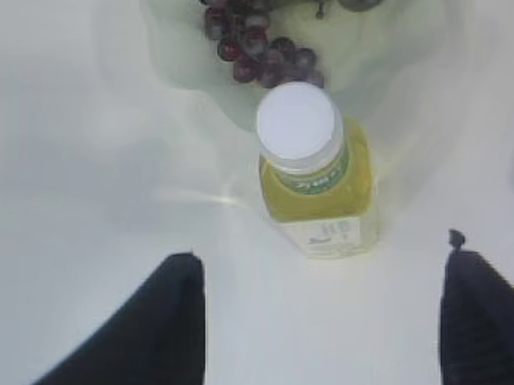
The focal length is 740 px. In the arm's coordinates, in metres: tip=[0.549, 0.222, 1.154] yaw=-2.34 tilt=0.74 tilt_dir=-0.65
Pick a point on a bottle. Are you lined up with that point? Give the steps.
Bottle: pixel (315, 155)
Where the gripper would land if lowered vertically: (378, 374)
Gap right in the image ~ -0.021 m
Gap up in the image ~ 0.088 m
Image right, in the arm's axes = (cos(yaw), sin(yaw)) = (cos(-2.34), sin(-2.34)) = (-0.696, -0.718)
Image up, in the arm's axes = (-sin(yaw), cos(yaw)) = (0.718, -0.696)
Move = gap right * image right + gap up * image up = -0.021 * (-0.696, -0.718) + 0.088 * (0.718, -0.696) = (0.078, -0.046) m
Goal = tip + move = (0.549, 0.222) + (0.078, -0.046) = (0.627, 0.176) m
Distance to move = sqrt(0.078**2 + (-0.046)**2) = 0.091 m
Lined up (within 0.02 m)? 0.091 >= 0.02, so no
